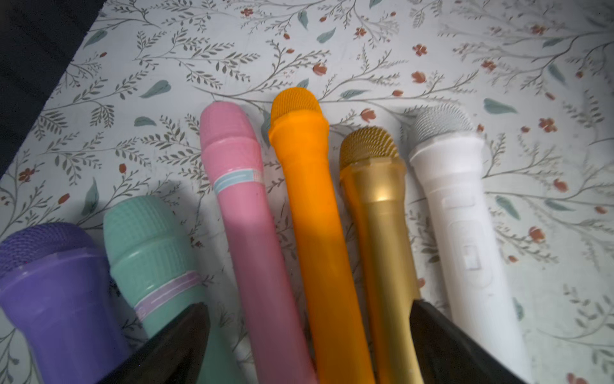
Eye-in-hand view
| Fingers up or down in cam image for the gold microphone at (372, 165) | up |
| fingertip distance (the white microphone at (446, 143)) | 14.2cm |
| fingers to the gold microphone at (372, 165) forward along the gripper's pointing direction | 7.3cm |
